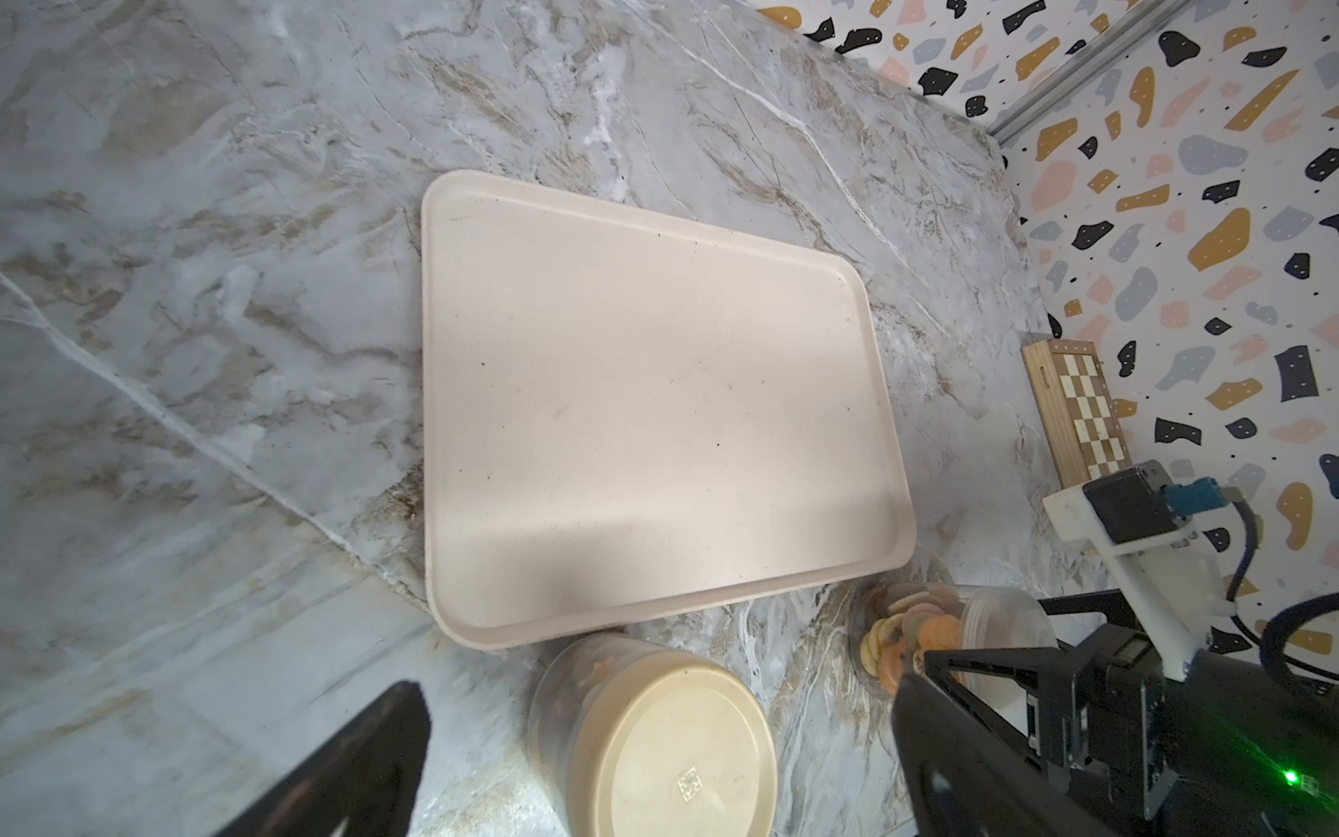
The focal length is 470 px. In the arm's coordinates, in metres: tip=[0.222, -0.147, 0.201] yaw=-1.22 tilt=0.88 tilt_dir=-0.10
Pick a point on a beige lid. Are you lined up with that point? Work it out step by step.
Beige lid: pixel (671, 754)
Spot straight below the gripper: (502, 633)
Offset right in the picture: about 0.044 m
Offset up in the picture: about -0.033 m
Picture right, in the arm's axes = (cos(yaw), sin(yaw)) = (cos(-1.22), sin(-1.22)) = (0.344, -0.939)
Picture up, in the arm's axes = (-sin(yaw), cos(yaw)) = (0.939, 0.344)
Move = offset right * picture right + offset up * picture up = 0.044 * (0.344, -0.939) + (-0.033) * (0.939, 0.344) = (-0.016, -0.053) m
New position = tip + move = (0.222, -0.147) + (-0.016, -0.053) = (0.206, -0.200) m
Distance to move = sqrt((-0.016)^2 + (-0.053)^2) = 0.055 m
Lined up (within 0.02 m)? 0.055 >= 0.02, so no
